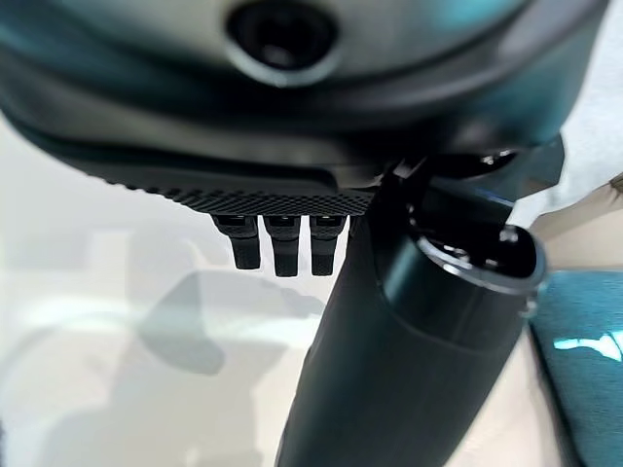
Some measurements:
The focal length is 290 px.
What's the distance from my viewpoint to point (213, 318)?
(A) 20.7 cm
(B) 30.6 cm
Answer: A
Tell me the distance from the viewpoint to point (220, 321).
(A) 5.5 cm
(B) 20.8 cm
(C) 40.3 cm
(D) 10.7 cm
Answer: B
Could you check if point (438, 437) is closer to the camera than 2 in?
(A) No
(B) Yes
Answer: A
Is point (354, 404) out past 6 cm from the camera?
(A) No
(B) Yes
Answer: B
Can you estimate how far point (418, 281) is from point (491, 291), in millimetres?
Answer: 14 mm
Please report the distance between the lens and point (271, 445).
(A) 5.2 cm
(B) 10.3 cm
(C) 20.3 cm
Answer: C
